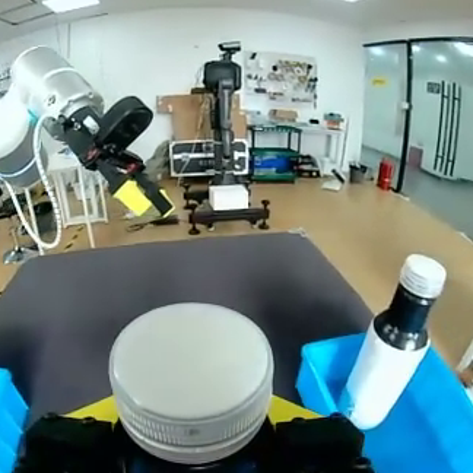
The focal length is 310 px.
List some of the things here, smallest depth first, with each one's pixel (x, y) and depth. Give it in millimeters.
black tripod: [222, 78]; 1984 mm
white stool: [69, 178]; 2819 mm
cardboard box: [190, 113]; 3402 mm
white pegboard: [289, 81]; 3506 mm
red fire extinguisher: [384, 180]; 3582 mm

